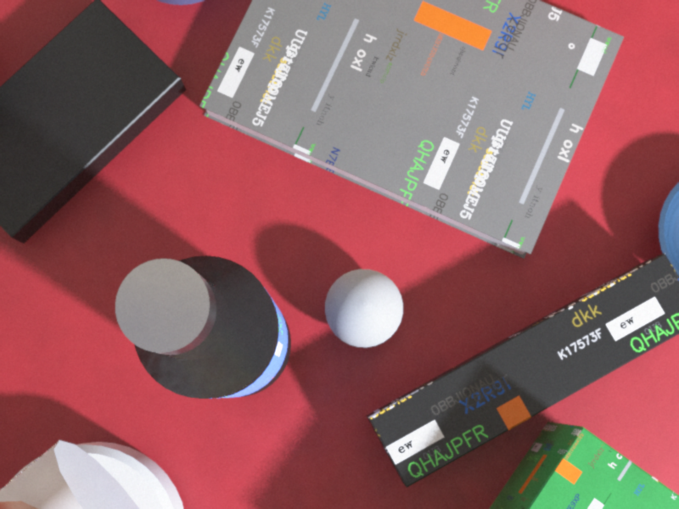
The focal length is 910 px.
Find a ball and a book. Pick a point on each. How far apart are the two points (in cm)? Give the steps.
Ball: pixel (363, 308), depth: about 47.9 cm
Book: pixel (423, 100), depth: about 52.1 cm
Offset across the image: about 12.1 cm
Depth offset = 52.1 - 47.9 = 4.2 cm
Total distance = sqrt(offset across the image^2 + depth offset^2) = sqrt(12.1^2 + 4.2^2) = 12.8 cm
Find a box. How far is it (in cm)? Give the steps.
Position in the image: (530, 371)
Opposite edges: (515, 333), (554, 404)
Size in pixels = sqrt((554 - 515)^2 + (404 - 333)^2) = 81 px
True size: about 4.2 cm
Distance from the camera = focal length * true size / size in pixels = 910 * 4.2 / 81 = 47.2 cm
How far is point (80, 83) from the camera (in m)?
0.518
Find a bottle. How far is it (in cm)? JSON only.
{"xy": [204, 327], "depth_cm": 29.0}
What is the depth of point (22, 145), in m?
0.513
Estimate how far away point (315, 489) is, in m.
0.507
